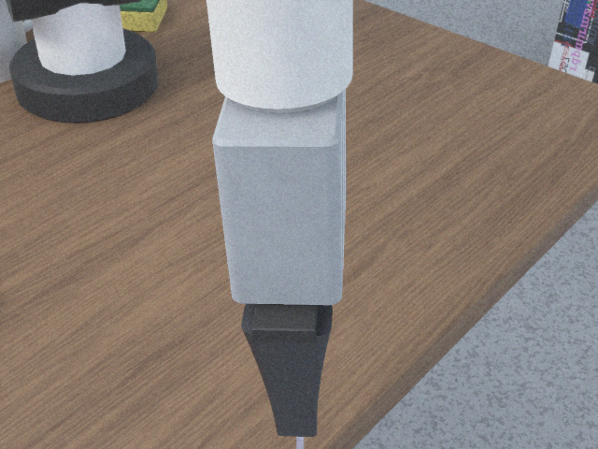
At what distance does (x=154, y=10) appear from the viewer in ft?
2.697

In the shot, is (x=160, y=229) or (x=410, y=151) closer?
(x=160, y=229)

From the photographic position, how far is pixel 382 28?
0.850 metres

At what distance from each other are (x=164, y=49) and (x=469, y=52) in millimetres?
313

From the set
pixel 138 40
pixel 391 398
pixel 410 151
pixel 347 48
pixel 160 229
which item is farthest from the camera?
pixel 138 40

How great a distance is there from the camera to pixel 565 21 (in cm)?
223.3

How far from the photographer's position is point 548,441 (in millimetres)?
1546

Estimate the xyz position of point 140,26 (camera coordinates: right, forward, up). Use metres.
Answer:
(-0.168, 0.831, 0.209)

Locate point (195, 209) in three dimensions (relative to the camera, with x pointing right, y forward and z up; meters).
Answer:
(-0.079, 0.603, 0.012)

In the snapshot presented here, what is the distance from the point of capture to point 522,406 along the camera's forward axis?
1611mm

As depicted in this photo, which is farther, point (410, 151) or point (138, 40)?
point (138, 40)

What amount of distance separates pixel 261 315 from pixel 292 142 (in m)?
0.062

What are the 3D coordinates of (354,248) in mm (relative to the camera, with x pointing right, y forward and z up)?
(40, 570, -17)

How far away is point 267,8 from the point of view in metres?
0.203

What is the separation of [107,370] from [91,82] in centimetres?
30.0

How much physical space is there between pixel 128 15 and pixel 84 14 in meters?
0.169

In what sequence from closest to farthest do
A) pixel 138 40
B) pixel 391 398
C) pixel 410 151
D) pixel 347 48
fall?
pixel 347 48 < pixel 391 398 < pixel 410 151 < pixel 138 40

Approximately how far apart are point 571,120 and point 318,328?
0.534m

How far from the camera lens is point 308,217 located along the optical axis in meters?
0.227

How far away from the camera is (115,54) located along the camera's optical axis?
0.703m

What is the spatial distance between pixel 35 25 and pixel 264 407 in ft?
1.339

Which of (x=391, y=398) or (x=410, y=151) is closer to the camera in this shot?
(x=391, y=398)

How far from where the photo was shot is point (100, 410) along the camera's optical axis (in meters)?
0.456
